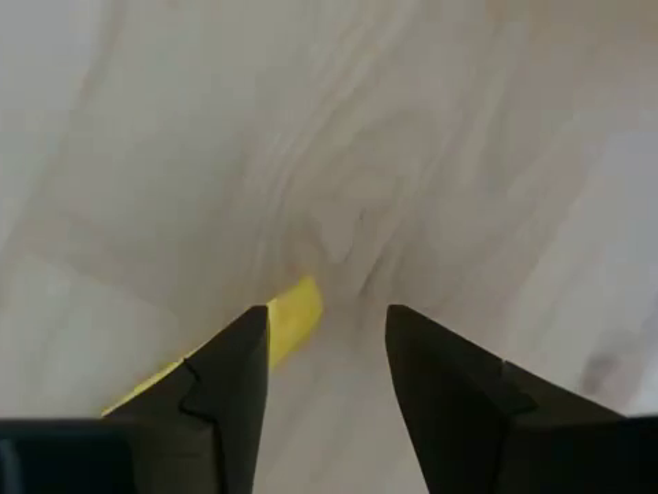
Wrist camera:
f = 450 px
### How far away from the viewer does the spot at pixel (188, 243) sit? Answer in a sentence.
Looking through the camera, the spot at pixel (188, 243) is about 0.132 m away.

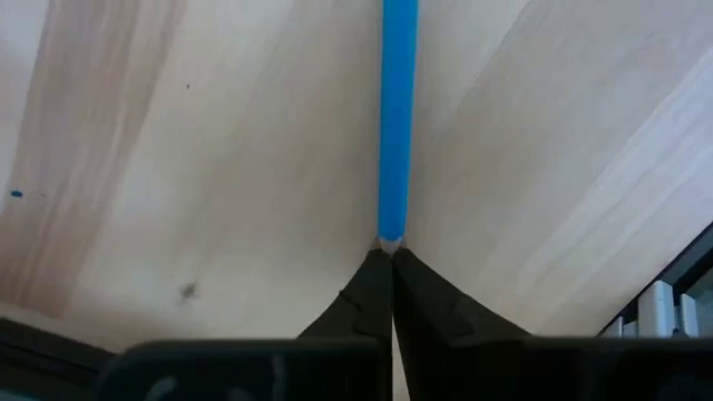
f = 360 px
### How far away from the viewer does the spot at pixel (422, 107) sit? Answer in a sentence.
Looking through the camera, the spot at pixel (422, 107) is about 0.093 m away.

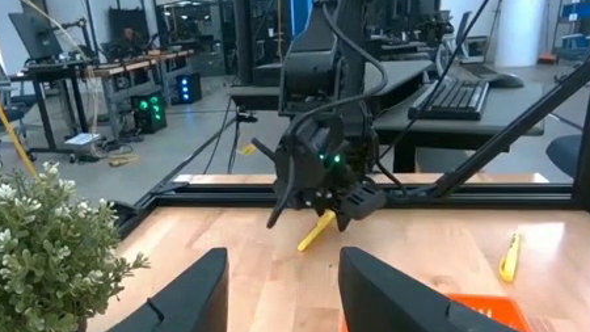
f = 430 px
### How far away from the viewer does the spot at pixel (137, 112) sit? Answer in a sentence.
Looking through the camera, the spot at pixel (137, 112) is about 4.953 m away.

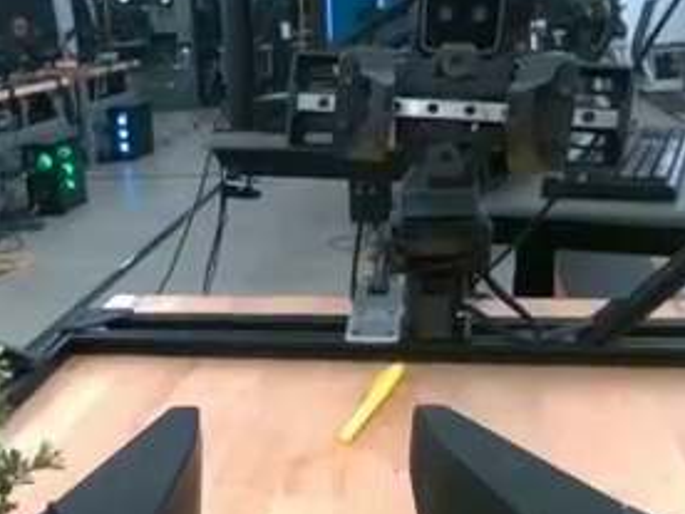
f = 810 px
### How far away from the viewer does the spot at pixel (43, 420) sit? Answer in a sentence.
Looking through the camera, the spot at pixel (43, 420) is about 0.658 m away.

